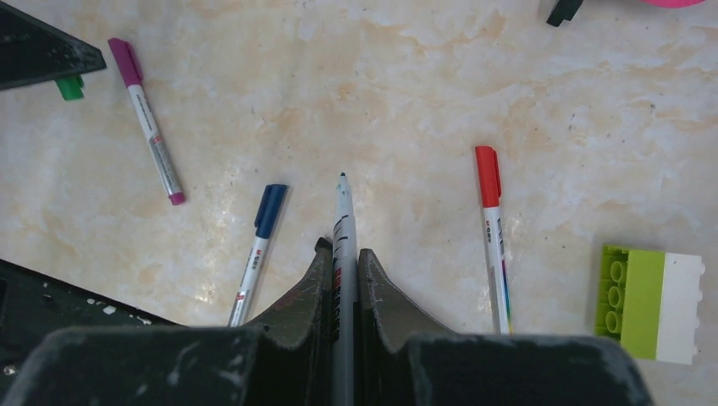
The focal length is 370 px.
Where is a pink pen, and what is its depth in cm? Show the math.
Pixel: (123, 52)
Endpoints: (117, 38), (181, 202)
Size in pixels = sqrt((181 - 117)^2 + (202 - 38)^2) = 176 px
True size: about 14.0 cm
Distance = focal length * true size / size in pixels = 370 * 14.0 / 176 = 29.4 cm
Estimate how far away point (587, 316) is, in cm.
24.5
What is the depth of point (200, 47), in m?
0.28
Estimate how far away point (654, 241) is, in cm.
23.9
